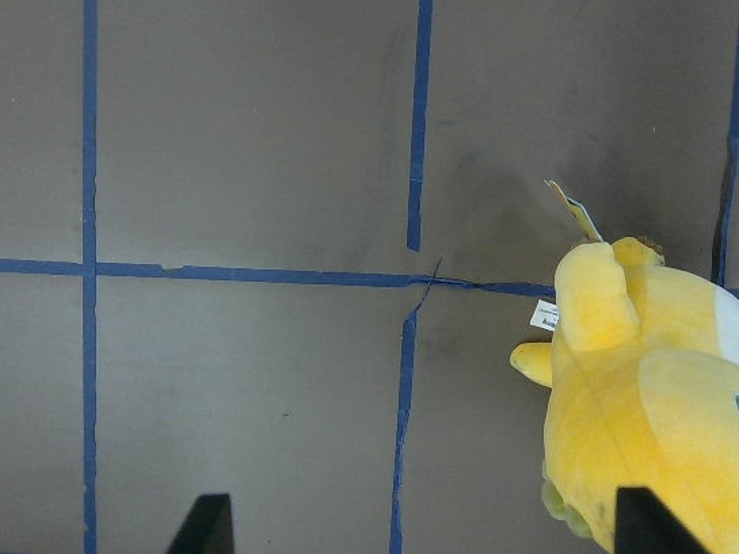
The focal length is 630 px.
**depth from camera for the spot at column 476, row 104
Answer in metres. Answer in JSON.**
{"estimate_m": 0.461}

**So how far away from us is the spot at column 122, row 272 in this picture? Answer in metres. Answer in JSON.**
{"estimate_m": 0.472}

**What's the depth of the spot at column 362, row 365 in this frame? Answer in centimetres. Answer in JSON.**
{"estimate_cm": 47.9}

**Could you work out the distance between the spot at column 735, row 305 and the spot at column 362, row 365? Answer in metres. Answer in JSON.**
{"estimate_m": 0.251}

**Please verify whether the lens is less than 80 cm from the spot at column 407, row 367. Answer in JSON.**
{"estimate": true}

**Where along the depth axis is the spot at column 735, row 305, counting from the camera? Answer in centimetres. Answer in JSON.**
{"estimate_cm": 36.0}

